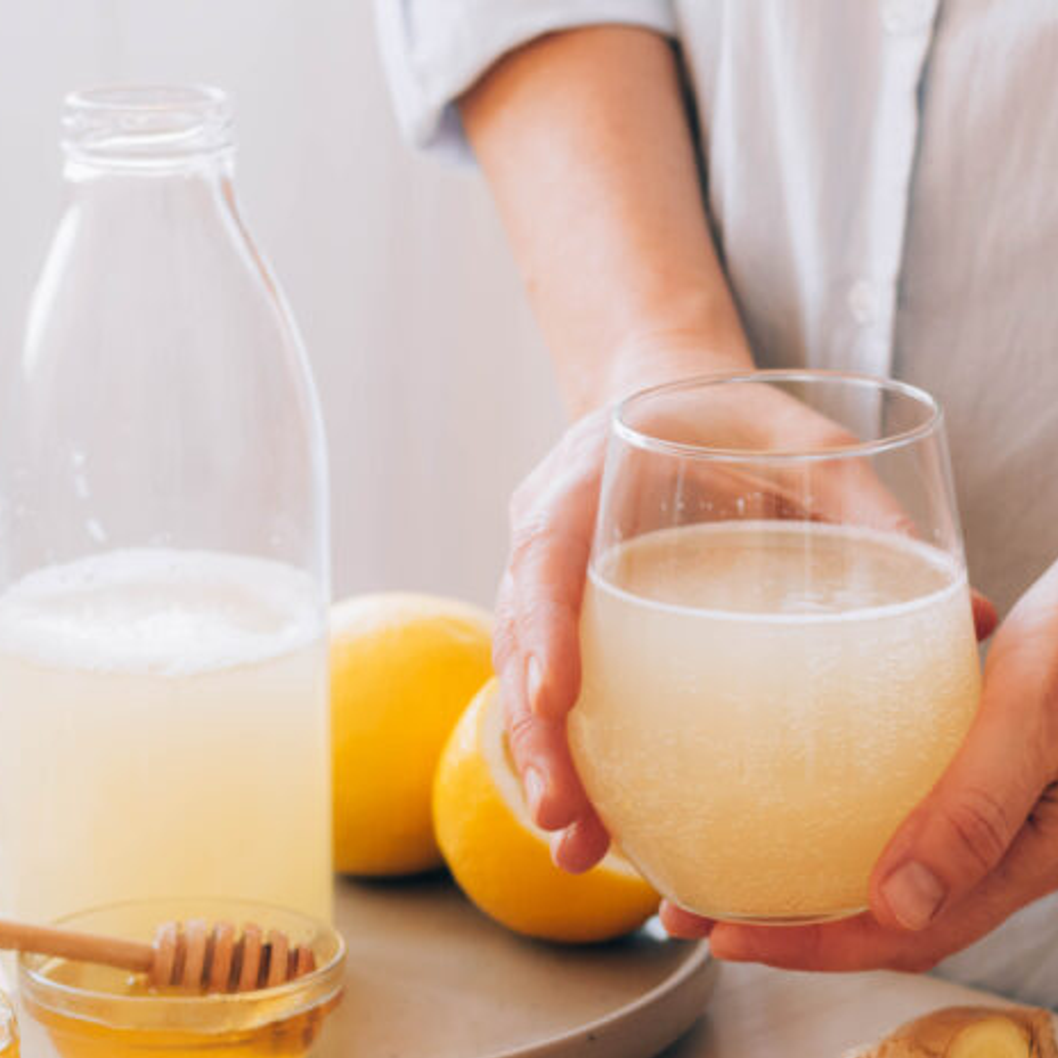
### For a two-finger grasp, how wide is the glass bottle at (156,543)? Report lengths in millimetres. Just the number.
79

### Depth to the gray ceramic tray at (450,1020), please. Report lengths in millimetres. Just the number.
893

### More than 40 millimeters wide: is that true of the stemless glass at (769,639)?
yes

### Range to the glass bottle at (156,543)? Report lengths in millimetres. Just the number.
924

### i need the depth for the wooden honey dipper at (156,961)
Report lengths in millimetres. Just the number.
859

